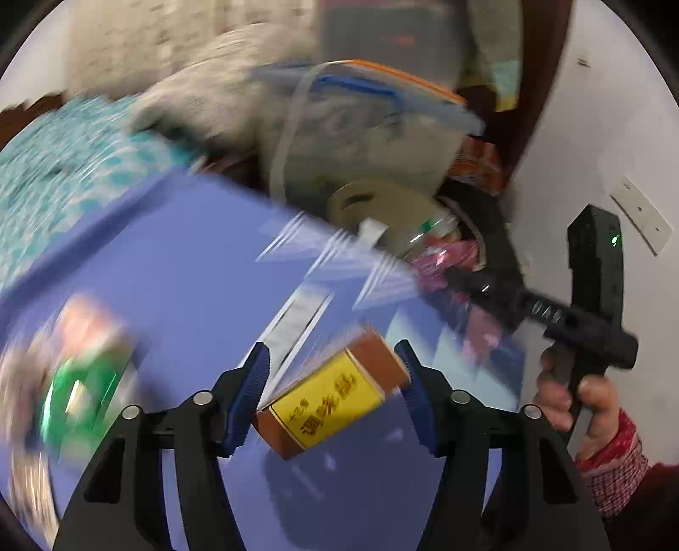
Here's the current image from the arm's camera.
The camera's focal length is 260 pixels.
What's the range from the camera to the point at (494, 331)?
That's 252 mm.

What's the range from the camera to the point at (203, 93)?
That's 394 mm.

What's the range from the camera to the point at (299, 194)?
That's 579 mm.

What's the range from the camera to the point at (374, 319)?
That's 246 mm.

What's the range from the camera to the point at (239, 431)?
That's 70 mm.

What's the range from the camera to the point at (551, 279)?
That's 686 mm.

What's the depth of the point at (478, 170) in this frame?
1006 mm.

